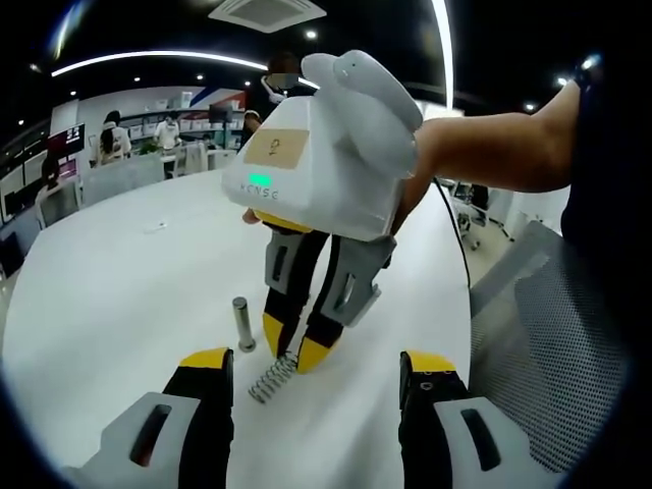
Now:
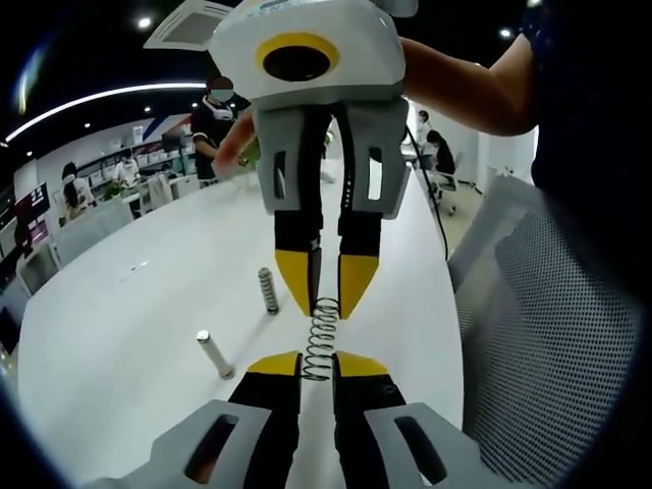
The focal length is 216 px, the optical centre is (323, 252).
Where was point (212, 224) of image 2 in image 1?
hidden
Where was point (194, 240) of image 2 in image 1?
[229, 211]
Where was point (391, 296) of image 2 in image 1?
[416, 308]
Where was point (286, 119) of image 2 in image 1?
moved
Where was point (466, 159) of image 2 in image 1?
[499, 199]
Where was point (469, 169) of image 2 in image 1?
[500, 210]
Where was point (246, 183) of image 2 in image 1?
hidden
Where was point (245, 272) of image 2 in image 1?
hidden
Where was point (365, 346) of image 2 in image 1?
[386, 347]
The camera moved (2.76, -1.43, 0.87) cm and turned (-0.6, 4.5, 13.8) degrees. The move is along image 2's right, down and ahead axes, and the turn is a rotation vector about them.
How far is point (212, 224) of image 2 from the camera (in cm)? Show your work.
In image 1: hidden, so can't triangulate
Estimated depth ≈ 52.7 cm
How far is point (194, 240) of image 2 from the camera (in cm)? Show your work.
In image 1: (229, 211)
Lens distortion: too large to triangulate
Estimated depth ≈ 44.2 cm
